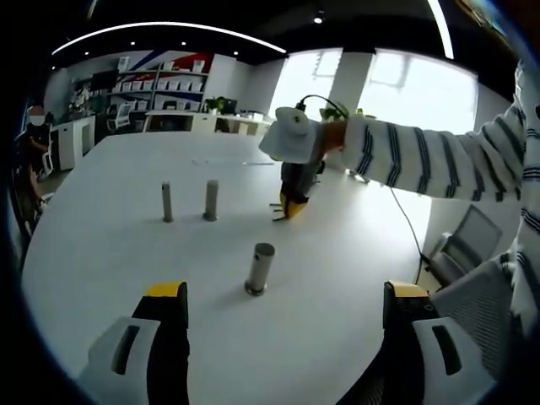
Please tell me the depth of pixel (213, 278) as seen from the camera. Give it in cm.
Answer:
Somewhere near 18.8 cm.
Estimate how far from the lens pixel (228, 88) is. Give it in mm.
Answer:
Depth: 4226 mm.
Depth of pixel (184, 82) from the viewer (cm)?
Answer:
Approximately 334.7 cm.
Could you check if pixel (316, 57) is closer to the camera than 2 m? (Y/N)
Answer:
N
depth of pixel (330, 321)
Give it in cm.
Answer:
About 17.3 cm from the camera.
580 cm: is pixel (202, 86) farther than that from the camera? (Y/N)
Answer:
N
